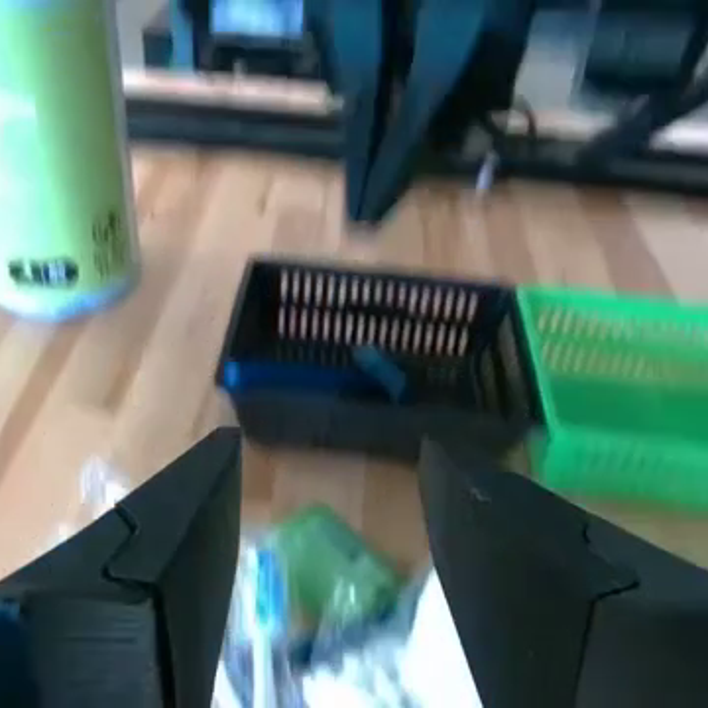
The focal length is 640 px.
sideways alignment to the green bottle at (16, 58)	Left 13 centimetres.
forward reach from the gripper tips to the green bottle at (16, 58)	23 centimetres.
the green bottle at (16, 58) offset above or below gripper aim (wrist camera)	Up 9 centimetres.
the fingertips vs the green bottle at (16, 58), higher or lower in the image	Lower.
